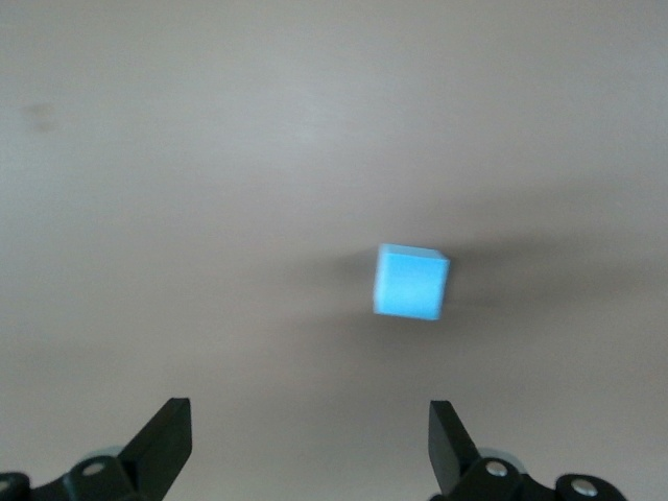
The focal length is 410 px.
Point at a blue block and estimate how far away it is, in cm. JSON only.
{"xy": [411, 273], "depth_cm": 41.5}
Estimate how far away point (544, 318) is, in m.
0.45
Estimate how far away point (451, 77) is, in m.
0.40
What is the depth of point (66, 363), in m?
0.49
